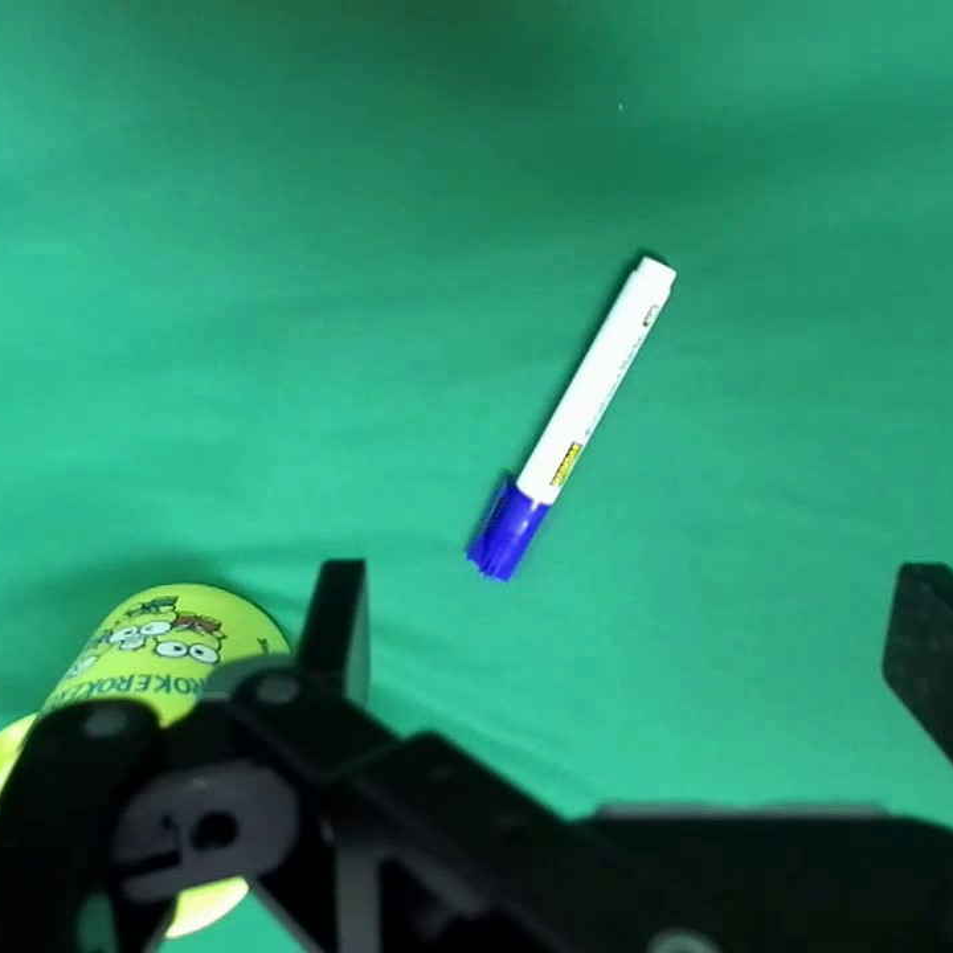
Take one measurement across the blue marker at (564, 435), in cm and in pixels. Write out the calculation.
Physical size ≈ 13.2 cm
Edges: (482, 572), (666, 266)
Size in pixels = √((666 − 482)² + (572 − 266)²) = 357 px
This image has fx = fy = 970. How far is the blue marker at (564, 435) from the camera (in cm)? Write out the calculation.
Depth = focal length × physical size ÷ size in pixels = 970 × 13.2 ÷ 357 = 35.9 cm
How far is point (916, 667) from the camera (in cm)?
15.1
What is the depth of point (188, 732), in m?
0.115
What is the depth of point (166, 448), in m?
0.365
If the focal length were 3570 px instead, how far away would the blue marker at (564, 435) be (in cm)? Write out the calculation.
Depth = focal length × physical size ÷ size in pixels = 3570 × 13.2 ÷ 357 = 132.0 cm
